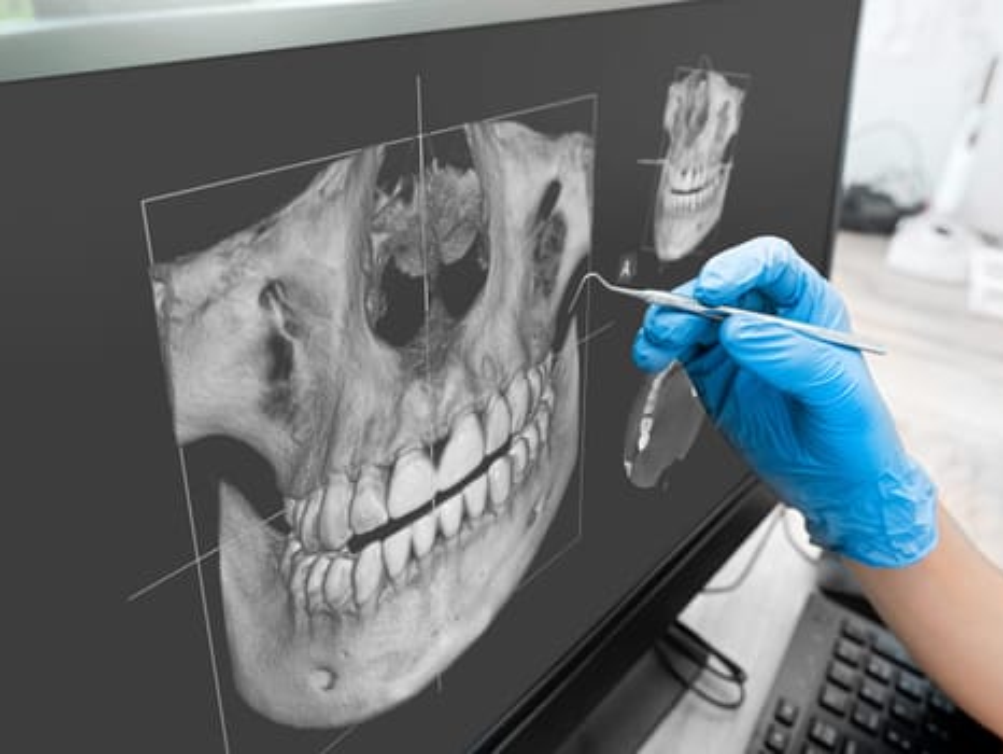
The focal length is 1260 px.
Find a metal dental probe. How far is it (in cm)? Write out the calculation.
Pixel: (730, 313)
Opposite edges: (580, 281), (883, 347)
Span in pixels = sqrt((883 - 580)^2 + (347 - 281)^2) = 310 px
True span: about 13.0 cm
Distance from the camera = focal length * true span / span in pixels = 1260 * 13.0 / 310 = 52.8 cm
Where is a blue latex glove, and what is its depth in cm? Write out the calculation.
Pixel: (797, 401)
Opposite edges: (702, 268), (913, 561)
Span in pixels = sqrt((913 - 702)^2 + (561 - 268)^2) = 361 px
True span: about 17.2 cm
Distance from the camera = focal length * true span / span in pixels = 1260 * 17.2 / 361 = 60.0 cm
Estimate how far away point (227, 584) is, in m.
0.429
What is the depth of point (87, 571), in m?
0.387
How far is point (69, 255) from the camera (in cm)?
36.1
